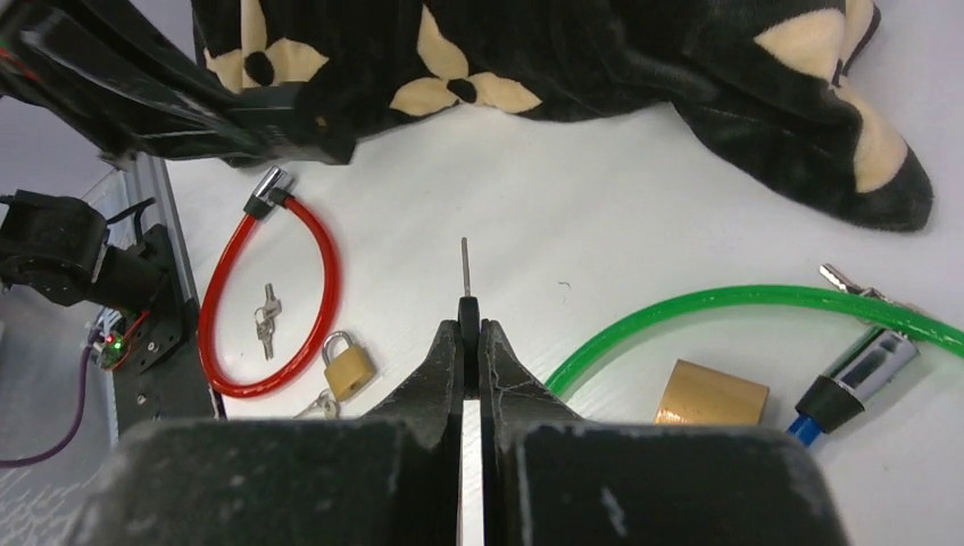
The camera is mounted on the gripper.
In reality, the brass padlock at pixel (349, 370) is 37 mm wide.
The distance of the black blanket at pixel (547, 59) from the key at pixel (323, 403) is about 321 mm.
In this image, the depth of the black blanket at pixel (547, 59) is roughly 367 mm.
